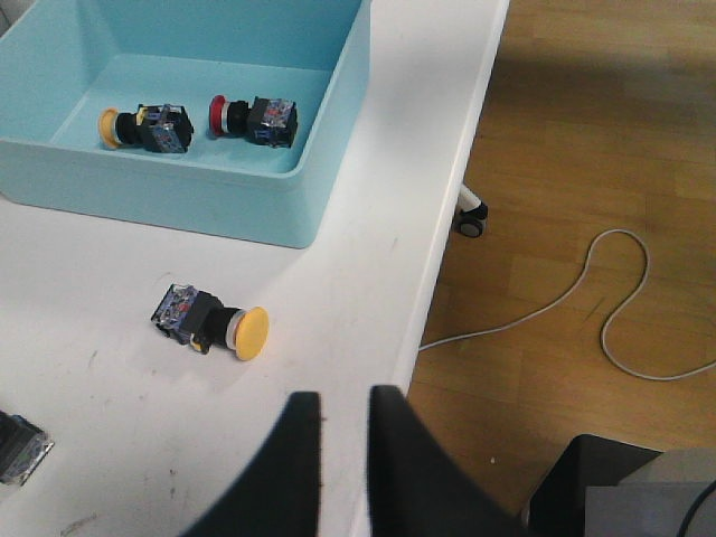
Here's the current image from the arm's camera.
Which is closer to the camera if you compare pixel (310,188) and pixel (580,66)?
Answer: pixel (310,188)
What's the camera depth reading for pixel (305,471)? A rough figure will do.
Answer: around 3 in
What is the true 3D distance from pixel (597,147) to pixel (580,66)? A rough figure will do.
Answer: around 14 in
Work out which of pixel (565,135) and pixel (521,439) is closer to the camera.
Answer: pixel (521,439)
depth from camera for pixel (597,147)
A rough figure will do.
Answer: around 61 in
Let me know the depth of pixel (644,405). A rough figure will do.
Answer: around 45 in
